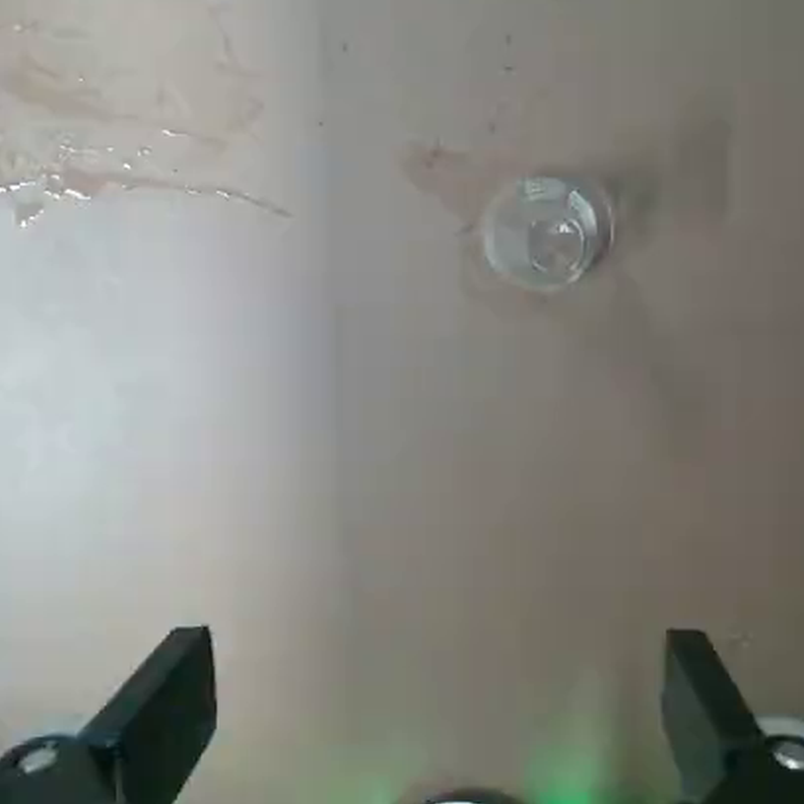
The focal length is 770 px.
As shown by the wrist cam, the gripper reaches the flask in aim by moving up.
Along the tool axis, the flask sits beyond the tool tip by 43cm.
Relative to the end effector, the flask falls on the right.
